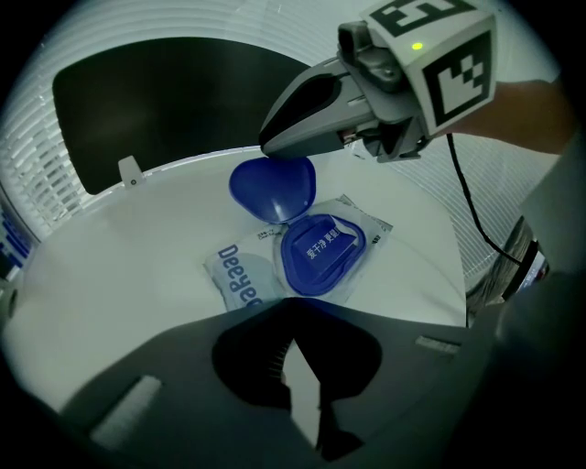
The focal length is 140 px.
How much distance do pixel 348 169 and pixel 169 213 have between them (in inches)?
16.61

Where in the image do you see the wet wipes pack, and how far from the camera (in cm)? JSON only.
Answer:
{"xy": [241, 280], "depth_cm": 11.1}

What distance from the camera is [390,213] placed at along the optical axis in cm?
24.7

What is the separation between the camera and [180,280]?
0.099 metres

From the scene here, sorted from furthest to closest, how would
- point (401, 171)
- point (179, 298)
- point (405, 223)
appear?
1. point (401, 171)
2. point (405, 223)
3. point (179, 298)

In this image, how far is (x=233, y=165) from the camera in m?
0.254

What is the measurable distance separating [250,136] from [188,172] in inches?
6.83

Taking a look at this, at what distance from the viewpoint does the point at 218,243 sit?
0.132 meters

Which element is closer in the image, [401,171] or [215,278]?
[215,278]

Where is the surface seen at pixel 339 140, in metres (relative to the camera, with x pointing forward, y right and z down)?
(0.091, 0.035, -0.071)

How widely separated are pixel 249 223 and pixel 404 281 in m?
0.208

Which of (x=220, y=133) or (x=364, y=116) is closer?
(x=364, y=116)

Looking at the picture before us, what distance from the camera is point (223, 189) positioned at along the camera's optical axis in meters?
0.195

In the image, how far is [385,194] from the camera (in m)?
0.306

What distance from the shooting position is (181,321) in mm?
79

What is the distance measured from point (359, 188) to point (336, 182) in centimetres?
5.9

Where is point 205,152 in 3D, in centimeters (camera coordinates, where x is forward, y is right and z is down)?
(24.9, -19.3, -17.7)

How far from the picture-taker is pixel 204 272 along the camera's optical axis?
109mm

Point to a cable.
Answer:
[472,212]
